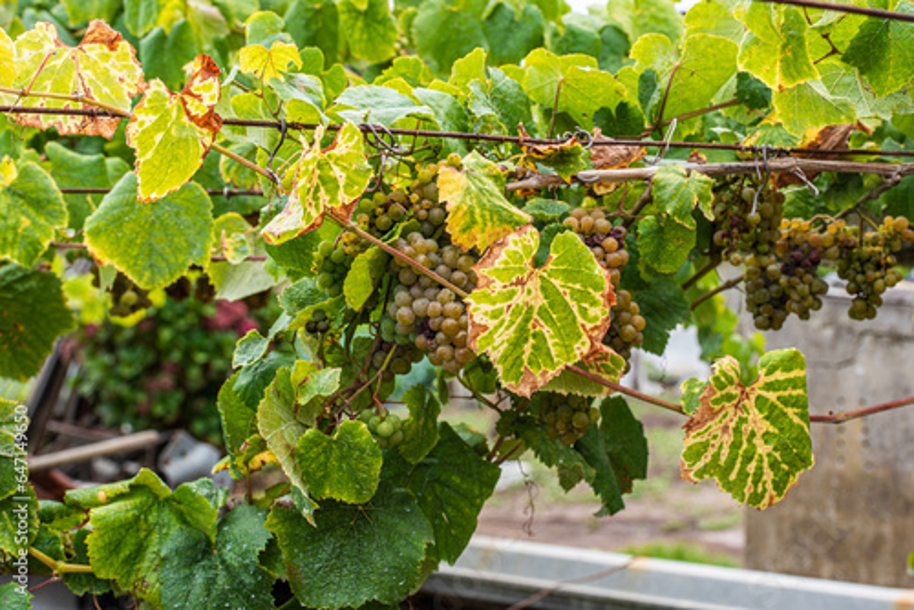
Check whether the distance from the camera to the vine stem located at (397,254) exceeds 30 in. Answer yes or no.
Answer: yes
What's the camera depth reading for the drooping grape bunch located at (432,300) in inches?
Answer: 36.5
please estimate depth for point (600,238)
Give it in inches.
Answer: 38.8
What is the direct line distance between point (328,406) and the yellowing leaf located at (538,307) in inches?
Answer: 8.5
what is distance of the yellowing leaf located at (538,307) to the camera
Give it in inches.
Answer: 35.4
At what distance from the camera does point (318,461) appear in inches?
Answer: 37.9
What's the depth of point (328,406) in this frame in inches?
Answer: 39.4
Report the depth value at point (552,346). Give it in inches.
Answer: 35.2
